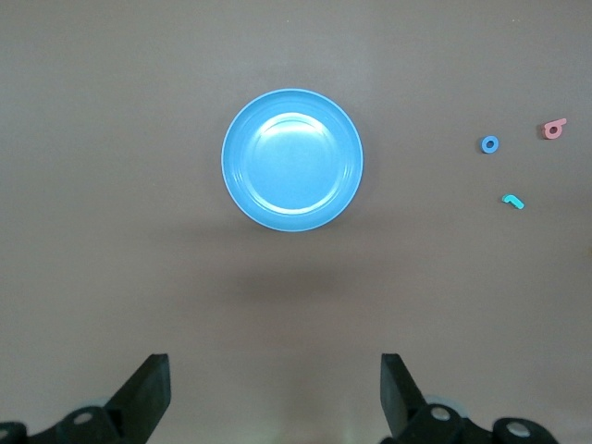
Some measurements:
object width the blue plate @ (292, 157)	7.7 inches
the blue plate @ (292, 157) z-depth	20.4 inches
